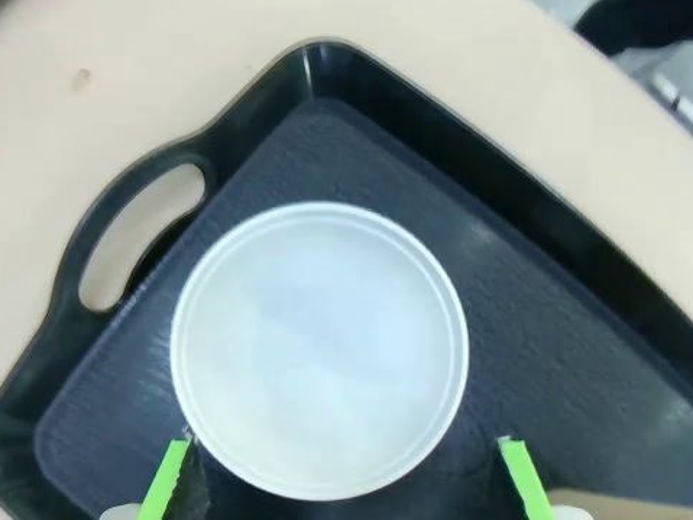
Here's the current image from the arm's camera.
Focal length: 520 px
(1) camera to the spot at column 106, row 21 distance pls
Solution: 277 millimetres
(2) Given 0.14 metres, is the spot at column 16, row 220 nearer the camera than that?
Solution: no
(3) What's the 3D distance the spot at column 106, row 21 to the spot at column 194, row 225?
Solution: 151 millimetres
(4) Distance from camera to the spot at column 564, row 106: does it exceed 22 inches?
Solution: no
